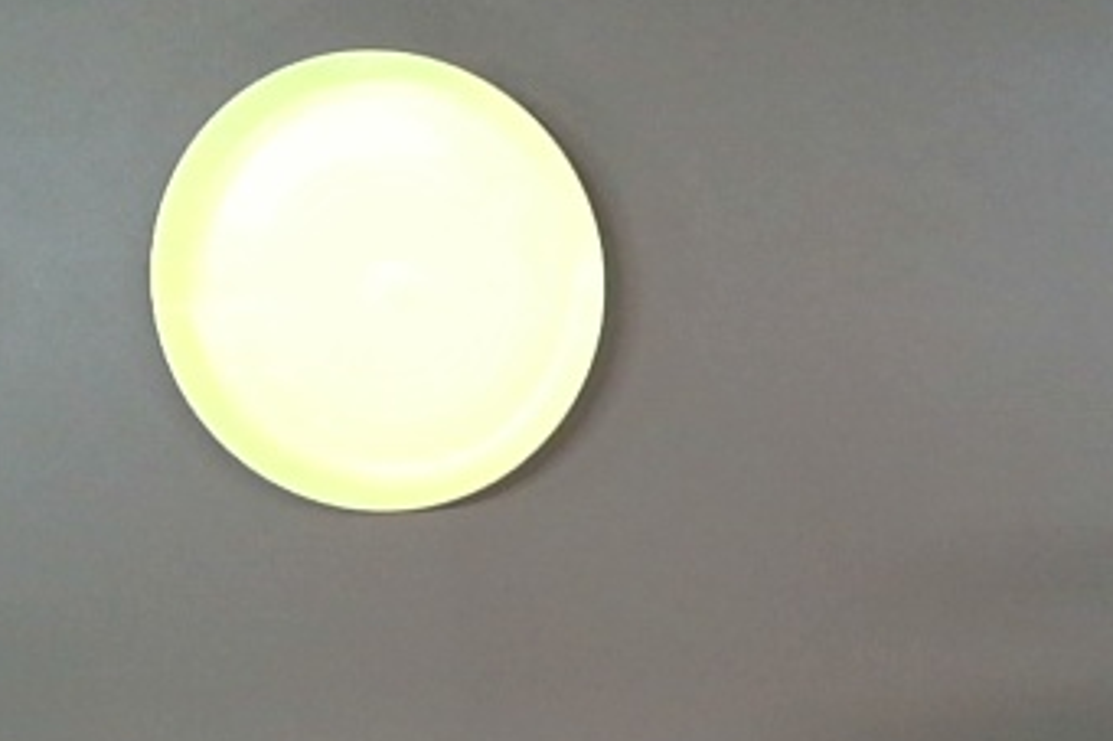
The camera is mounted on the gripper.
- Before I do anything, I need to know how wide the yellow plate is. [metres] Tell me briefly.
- Something like 0.189 m.
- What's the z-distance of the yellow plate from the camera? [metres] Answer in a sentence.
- I'd say 0.531 m.
